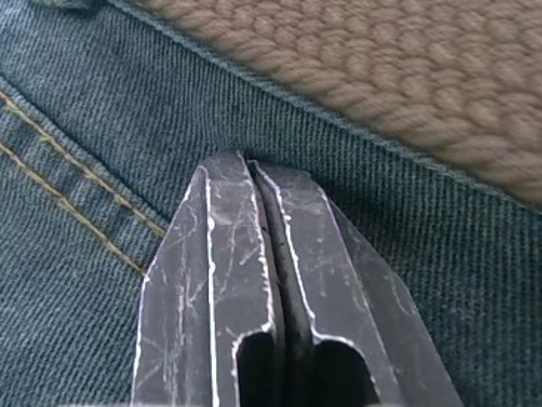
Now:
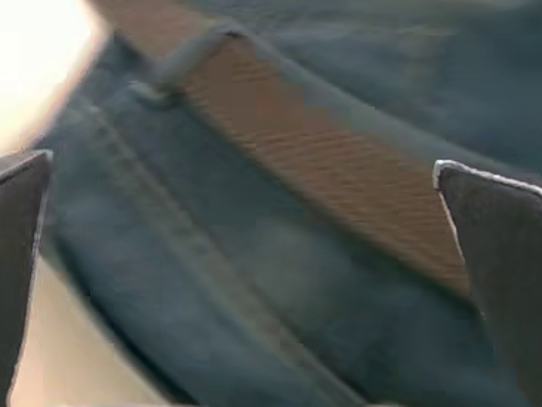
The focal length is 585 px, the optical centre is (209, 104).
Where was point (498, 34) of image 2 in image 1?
out of view
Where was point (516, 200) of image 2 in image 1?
on the gripper
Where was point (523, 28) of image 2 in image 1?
out of view
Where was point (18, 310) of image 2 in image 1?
on the gripper
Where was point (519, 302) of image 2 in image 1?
on the gripper
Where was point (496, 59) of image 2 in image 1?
out of view
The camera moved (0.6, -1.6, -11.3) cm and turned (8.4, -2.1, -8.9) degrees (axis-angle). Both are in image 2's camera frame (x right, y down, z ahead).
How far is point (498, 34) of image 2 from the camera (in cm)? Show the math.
Match in image 1: out of view, so can't triangulate
Estimated depth ≈ 20.2 cm
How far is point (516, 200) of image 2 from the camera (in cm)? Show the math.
Match in image 1: it moves with the camera, so can't triangulate
Estimated depth ≈ 8.2 cm
